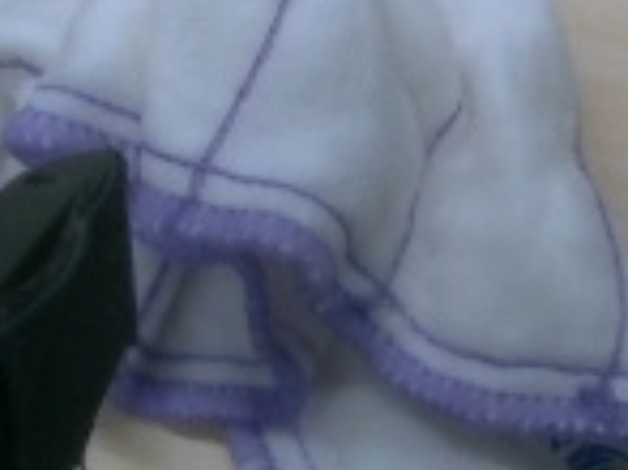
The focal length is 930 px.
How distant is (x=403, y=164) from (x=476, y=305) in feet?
0.081

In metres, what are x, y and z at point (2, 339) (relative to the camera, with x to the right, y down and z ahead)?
(-0.023, 0.008, 0.071)

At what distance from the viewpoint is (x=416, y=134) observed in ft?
0.494

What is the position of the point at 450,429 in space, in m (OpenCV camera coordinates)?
(0.023, 0.032, 0.156)

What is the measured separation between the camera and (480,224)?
0.488ft

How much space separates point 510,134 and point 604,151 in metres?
0.034

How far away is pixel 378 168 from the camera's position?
142 mm

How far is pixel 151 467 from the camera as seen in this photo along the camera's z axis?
6.40 inches

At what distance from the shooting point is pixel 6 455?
73 mm

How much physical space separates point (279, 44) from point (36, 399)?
0.081 meters

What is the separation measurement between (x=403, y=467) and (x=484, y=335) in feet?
0.088

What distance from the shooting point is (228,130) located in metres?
0.141

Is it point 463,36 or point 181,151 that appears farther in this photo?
point 463,36

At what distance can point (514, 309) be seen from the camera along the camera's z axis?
14.5 cm

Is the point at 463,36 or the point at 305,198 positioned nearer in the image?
the point at 305,198

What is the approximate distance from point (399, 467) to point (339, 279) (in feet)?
0.114

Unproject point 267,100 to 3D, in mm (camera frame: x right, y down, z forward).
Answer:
(-7, -21, 142)

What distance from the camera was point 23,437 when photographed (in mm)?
74

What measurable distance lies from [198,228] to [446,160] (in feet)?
0.142

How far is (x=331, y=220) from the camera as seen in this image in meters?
0.139
